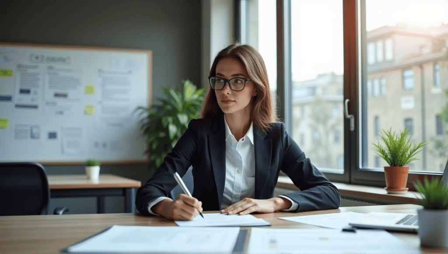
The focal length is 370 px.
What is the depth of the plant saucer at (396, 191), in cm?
184.1
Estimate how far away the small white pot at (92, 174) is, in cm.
303.5
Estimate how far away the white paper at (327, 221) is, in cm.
111.6
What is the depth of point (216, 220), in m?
1.050
